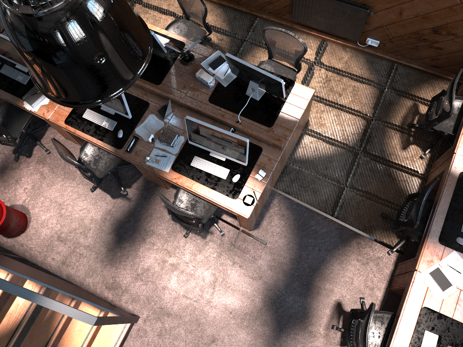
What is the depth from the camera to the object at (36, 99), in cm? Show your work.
Opposite edges: (26, 107), (42, 93)
Actual span parallel to the image plane ≈ 27.1 cm
Span in the image = sqrt((42 - 26)^2 + (107 - 93)^2) = 21 px
Focal length ≈ 400 px
Distance from the camera = focal length * actual span / span in the image = 400 * 27.1 / 21 = 516.2 cm
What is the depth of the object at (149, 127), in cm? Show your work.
Opposite edges: (158, 119), (141, 136)
Actual span parallel to the image plane ≈ 29.7 cm
Span in the image = sqrt((158 - 141)^2 + (136 - 119)^2) = 24 px
Distance from the camera = focal length * actual span / span in the image = 400 * 29.7 / 24 = 495.0 cm
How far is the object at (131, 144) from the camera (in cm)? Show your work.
Opposite edges: (136, 136), (127, 152)
Actual span parallel to the image plane ≈ 21.3 cm
Span in the image = sqrt((136 - 127)^2 + (152 - 136)^2) = 18 px
Distance from the camera = focal length * actual span / span in the image = 400 * 21.3 / 18 = 473.3 cm
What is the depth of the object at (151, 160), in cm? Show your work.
Opposite edges: (145, 158), (159, 161)
Actual span parallel to the image plane ≈ 15.7 cm
Span in the image = sqrt((159 - 145)^2 + (161 - 158)^2) = 14 px
Distance from the camera = focal length * actual span / span in the image = 400 * 15.7 / 14 = 448.6 cm
